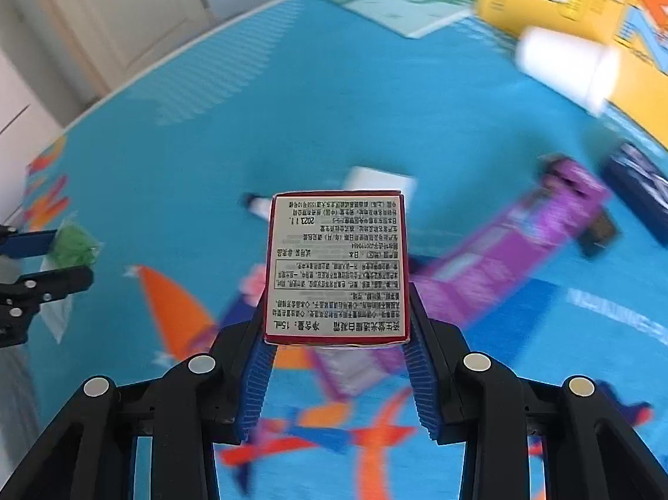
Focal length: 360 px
If this photo were printed across a two-page spread, which page would the white paper cup seen at (581, 69) be on, left or right?
=> Right.
Starting at the middle of the photo, does the path to the purple pack seen at (463, 284) head away from or towards the left border?
=> Away from.
If you average the pixel positions of the purple pack seen at (463, 284) and the white paper cup seen at (581, 69), is the result to the right or left of the white paper cup seen at (581, 69)?
=> Left.
